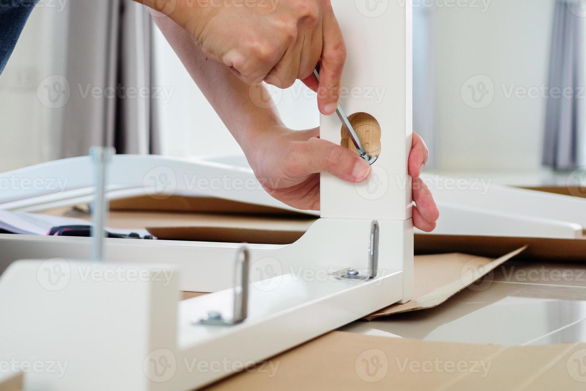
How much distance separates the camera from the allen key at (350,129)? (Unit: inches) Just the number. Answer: 26.4
